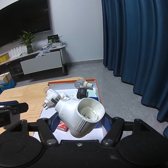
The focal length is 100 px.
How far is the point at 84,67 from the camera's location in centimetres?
160.6

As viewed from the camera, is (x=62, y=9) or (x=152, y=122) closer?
(x=152, y=122)

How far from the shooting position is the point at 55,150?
4.4cm

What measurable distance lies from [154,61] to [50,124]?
811 millimetres

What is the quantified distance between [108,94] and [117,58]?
0.504m

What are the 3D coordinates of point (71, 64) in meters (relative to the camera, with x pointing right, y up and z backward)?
(-0.219, 0.363, -1.712)

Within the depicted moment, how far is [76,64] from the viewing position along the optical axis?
1719 mm

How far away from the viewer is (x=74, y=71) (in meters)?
1.521

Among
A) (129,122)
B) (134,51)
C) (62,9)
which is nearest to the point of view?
(129,122)

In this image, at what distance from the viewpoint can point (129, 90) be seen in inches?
39.81

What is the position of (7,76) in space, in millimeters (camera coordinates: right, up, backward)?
(-1117, 134, -1084)

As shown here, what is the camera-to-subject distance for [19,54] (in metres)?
1.285

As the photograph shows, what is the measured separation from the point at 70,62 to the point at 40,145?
5.639ft

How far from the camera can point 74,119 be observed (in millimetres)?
97

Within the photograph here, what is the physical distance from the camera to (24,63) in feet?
3.566

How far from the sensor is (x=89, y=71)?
1479 mm

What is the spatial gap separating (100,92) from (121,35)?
0.735 metres

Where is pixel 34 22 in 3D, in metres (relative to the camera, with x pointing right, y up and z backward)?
(-0.744, 0.973, -1.117)

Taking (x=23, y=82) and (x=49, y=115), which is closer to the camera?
(x=49, y=115)

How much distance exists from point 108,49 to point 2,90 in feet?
5.412

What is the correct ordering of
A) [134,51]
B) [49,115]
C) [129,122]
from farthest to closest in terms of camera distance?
[134,51]
[49,115]
[129,122]

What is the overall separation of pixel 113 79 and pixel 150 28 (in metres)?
0.802

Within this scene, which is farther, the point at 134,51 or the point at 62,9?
the point at 62,9
